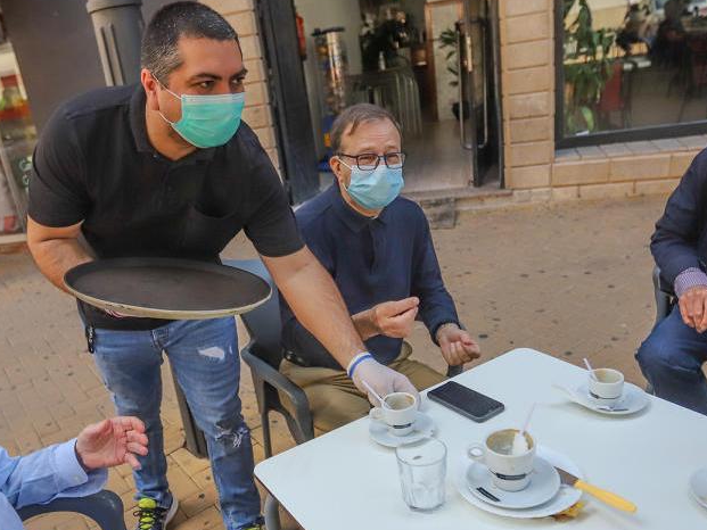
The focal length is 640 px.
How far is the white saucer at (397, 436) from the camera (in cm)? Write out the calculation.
Edge pixels: (367, 429), (435, 432)
Physical size ≈ 17.4 cm
Size in the image = √((435 - 367)² + (432 - 429)²) = 68 px
Depth = focal length · physical size / size in the image = 640 · 17.4 / 68 = 163.8 cm
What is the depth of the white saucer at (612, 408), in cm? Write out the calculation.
Edge pixels: (568, 400), (651, 397)
Physical size ≈ 21.6 cm
Size in the image = √((651 - 568)² + (400 - 397)²) = 83 px
Depth = focal length · physical size / size in the image = 640 · 21.6 / 83 = 166.6 cm
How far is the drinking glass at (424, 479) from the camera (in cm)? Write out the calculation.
Edge pixels: (426, 440), (426, 512)
Physical size ≈ 15.6 cm
Size in the image = 512 - 440 = 72 px
Depth = focal length · physical size / size in the image = 640 · 15.6 / 72 = 138.7 cm
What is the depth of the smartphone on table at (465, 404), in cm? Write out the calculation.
Edge pixels: (434, 388), (496, 415)
Physical size ≈ 18.7 cm
Size in the image = √((496 - 434)² + (415 - 388)²) = 68 px
Depth = focal length · physical size / size in the image = 640 · 18.7 / 68 = 176.0 cm
